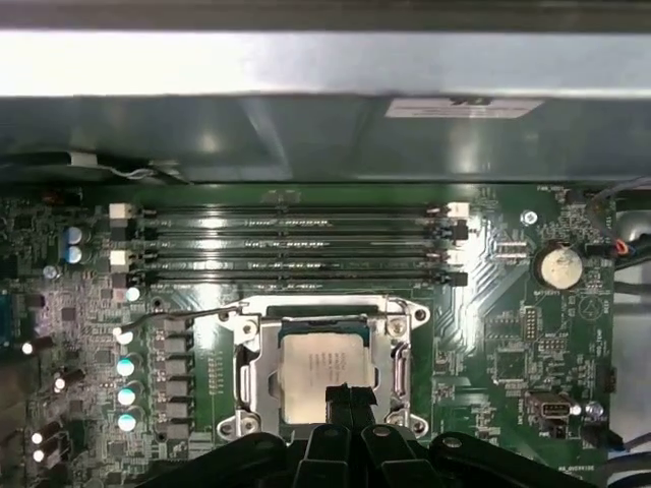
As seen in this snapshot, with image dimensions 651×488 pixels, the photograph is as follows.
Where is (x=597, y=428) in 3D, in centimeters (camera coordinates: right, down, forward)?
(13.6, 9.0, 19.8)

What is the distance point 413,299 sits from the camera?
0.643 feet

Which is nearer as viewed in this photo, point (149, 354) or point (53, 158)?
point (53, 158)

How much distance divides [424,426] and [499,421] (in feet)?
0.125

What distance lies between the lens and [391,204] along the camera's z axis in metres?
0.192

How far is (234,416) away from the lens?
0.644 feet

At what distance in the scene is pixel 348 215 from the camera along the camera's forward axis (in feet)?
0.629

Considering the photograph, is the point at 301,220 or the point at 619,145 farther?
the point at 301,220

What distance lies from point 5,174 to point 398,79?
0.164 metres

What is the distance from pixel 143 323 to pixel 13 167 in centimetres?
8.9

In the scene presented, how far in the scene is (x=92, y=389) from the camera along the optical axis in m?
0.196

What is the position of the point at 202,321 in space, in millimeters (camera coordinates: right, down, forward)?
(-59, 35, 195)

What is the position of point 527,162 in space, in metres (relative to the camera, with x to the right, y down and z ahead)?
(0.073, -0.031, 0.143)

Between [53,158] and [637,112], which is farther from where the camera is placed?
[53,158]

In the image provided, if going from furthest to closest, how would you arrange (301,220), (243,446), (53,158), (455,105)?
(301,220) > (53,158) > (243,446) > (455,105)

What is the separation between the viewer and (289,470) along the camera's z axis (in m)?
0.102

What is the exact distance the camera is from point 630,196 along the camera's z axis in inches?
8.26

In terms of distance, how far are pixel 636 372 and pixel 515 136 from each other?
184 millimetres

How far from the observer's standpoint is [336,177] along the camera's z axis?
0.179 metres

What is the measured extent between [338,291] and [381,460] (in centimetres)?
10.2

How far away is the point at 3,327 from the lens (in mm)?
190

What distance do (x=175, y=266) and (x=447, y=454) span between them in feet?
0.469

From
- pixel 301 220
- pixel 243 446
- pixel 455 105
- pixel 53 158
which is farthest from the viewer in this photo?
pixel 301 220
